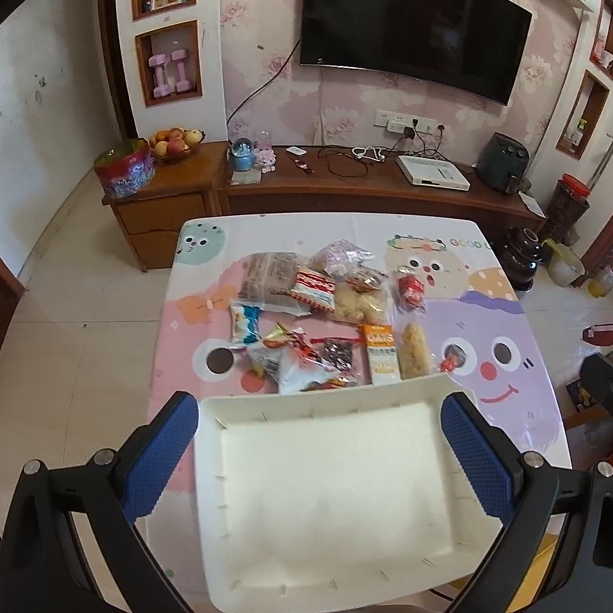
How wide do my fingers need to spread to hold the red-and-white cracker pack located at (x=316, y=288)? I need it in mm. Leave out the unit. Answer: 62
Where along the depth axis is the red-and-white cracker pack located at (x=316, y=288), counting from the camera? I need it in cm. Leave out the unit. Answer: 43.6
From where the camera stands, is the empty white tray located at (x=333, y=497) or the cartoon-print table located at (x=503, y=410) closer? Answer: empty white tray
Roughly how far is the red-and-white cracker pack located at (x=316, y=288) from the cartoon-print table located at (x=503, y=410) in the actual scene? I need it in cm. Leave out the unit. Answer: 34.9
